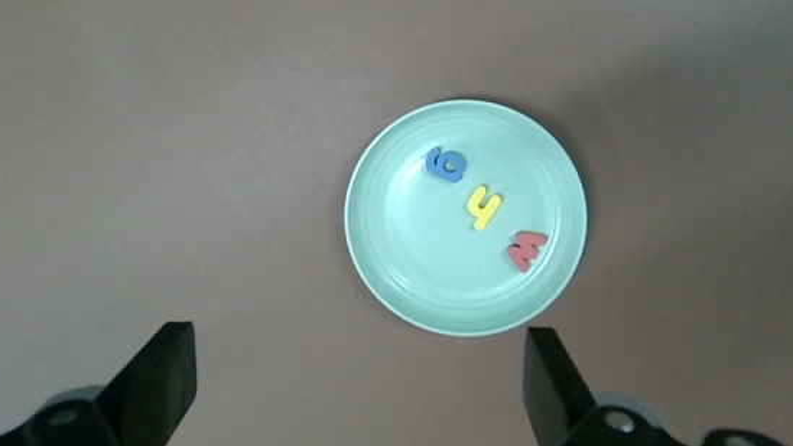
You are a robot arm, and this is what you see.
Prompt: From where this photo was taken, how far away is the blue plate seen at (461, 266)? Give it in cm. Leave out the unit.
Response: 48.5

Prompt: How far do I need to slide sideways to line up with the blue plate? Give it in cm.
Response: right 6.5

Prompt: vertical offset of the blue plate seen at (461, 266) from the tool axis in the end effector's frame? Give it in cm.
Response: down 7.2

